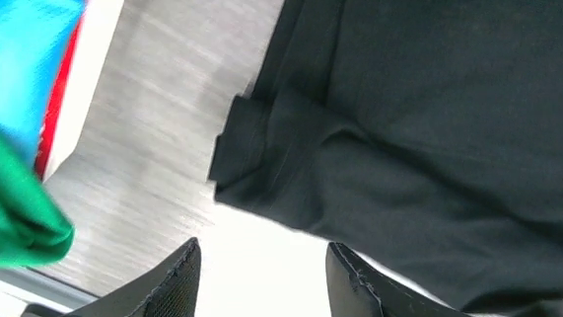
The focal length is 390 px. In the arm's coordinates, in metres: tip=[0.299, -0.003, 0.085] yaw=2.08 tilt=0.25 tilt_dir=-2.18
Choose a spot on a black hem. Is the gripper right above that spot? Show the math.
Black hem: at (284, 158)
Going straight down, the gripper lands at: (279, 170)
Error right in the image ≈ 0.002 m
Error up in the image ≈ 0.006 m
Image right, in the arm's axes = (cos(yaw), sin(yaw)) = (cos(2.08), sin(2.08)) = (-0.487, 0.873)
Image up, in the arm's axes = (-sin(yaw), cos(yaw)) = (-0.873, -0.487)
Move = error right × image right + error up × image up = 0.002 × (-0.487, 0.873) + 0.006 × (-0.873, -0.487) = (-0.006, -0.001) m
Target = tip + move = (0.299, -0.003) + (-0.006, -0.001) = (0.293, -0.004) m
Length of the move = √((-0.006)² + (-0.001)²) = 0.006 m
Lined up (within 0.02 m)? 0.006 < 0.02, so yes
